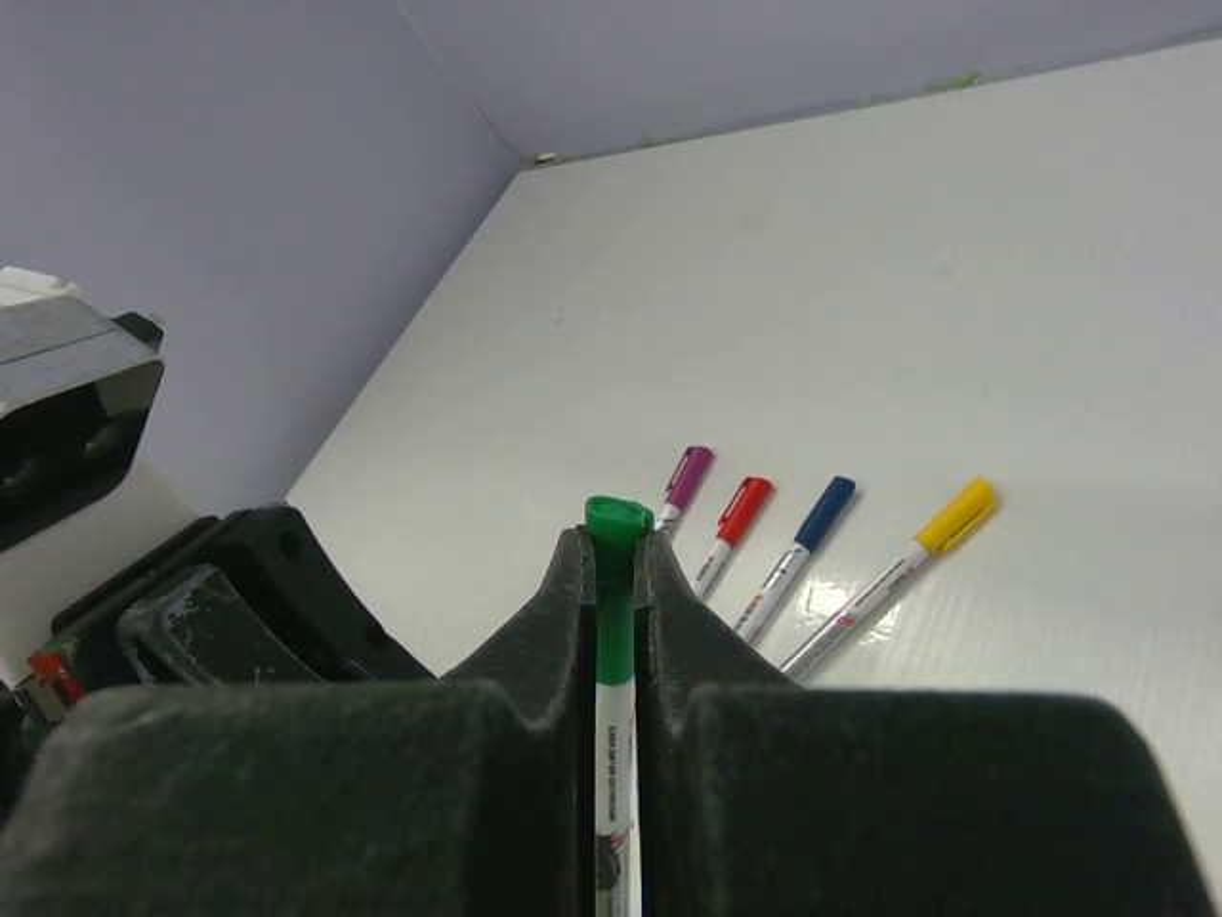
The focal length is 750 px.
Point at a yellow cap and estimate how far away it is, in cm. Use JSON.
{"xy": [974, 505], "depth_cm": 33.4}
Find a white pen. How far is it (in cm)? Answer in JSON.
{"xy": [753, 491], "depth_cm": 40.4}
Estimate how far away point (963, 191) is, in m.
0.456
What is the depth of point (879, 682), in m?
0.322
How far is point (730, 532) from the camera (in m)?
0.399
